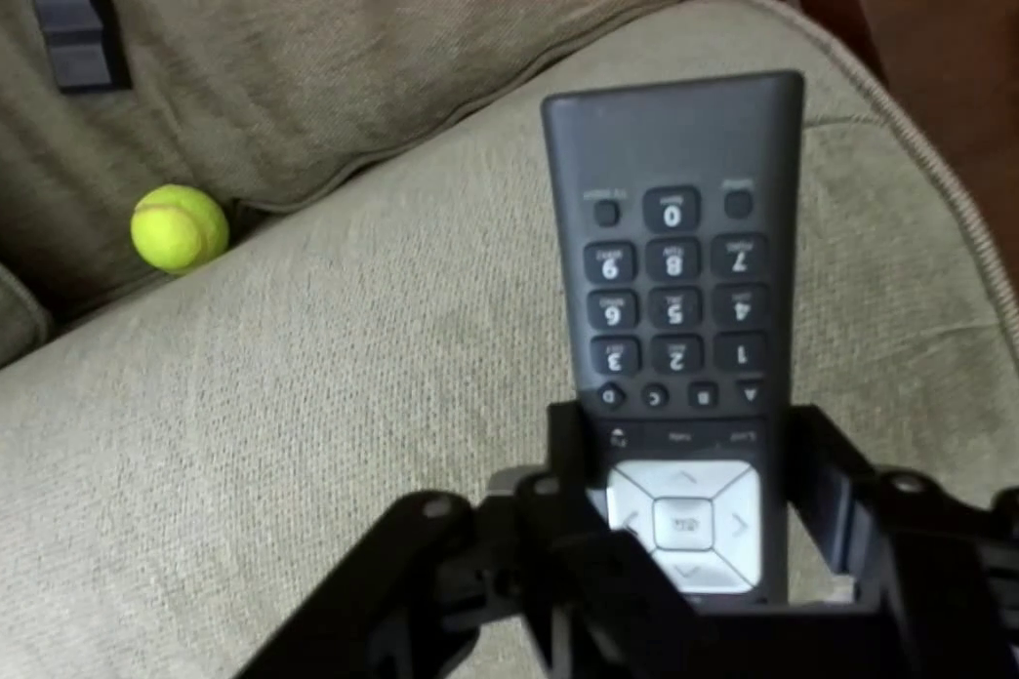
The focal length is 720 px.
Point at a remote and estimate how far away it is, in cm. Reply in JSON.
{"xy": [672, 152], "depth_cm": 13.3}
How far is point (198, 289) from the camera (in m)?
0.381
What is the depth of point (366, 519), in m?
0.306
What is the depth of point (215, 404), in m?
0.324
